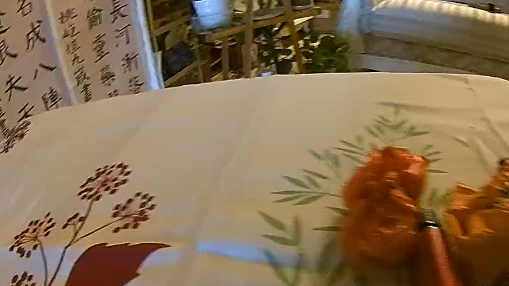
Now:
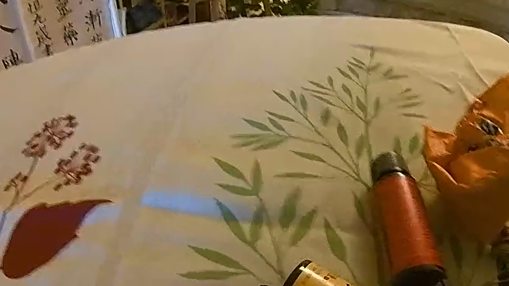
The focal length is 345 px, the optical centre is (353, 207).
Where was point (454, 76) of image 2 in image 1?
[471, 130]
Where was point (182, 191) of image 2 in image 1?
[233, 240]
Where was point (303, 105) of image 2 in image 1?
[336, 164]
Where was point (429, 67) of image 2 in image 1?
[449, 122]
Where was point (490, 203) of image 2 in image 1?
[491, 251]
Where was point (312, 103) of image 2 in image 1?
[344, 161]
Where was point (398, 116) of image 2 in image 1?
hidden
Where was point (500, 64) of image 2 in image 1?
out of view
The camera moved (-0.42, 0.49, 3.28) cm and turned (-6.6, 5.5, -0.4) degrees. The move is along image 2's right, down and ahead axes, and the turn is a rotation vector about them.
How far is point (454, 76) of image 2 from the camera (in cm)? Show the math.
In image 1: (471, 130)
Lens distortion: too large to triangulate
Estimated depth ≈ 27.1 cm
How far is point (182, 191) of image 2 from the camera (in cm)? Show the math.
In image 1: (233, 240)
Lens distortion: too large to triangulate
Estimated depth ≈ 16.7 cm
